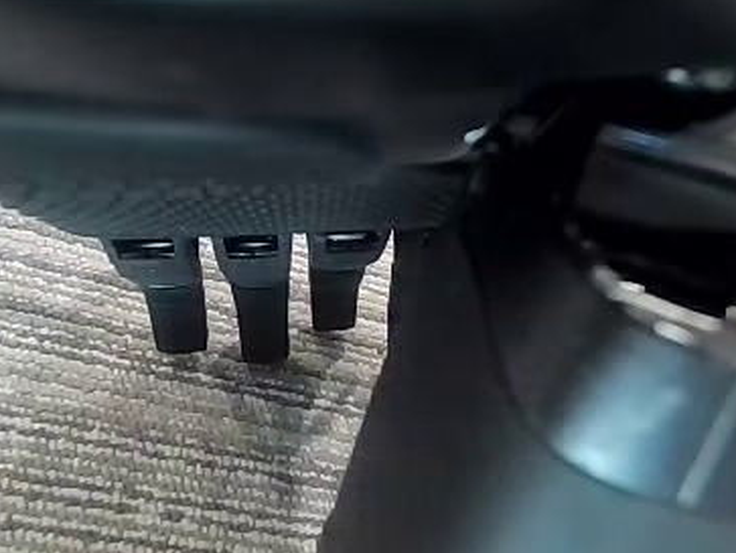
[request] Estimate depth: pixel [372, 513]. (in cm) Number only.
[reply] 8.0
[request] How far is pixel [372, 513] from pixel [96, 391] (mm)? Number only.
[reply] 101
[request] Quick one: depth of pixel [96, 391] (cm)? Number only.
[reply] 15.3
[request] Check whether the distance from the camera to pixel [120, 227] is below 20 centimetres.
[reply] yes
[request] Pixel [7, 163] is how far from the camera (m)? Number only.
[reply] 0.065
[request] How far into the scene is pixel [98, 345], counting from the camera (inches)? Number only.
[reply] 6.2
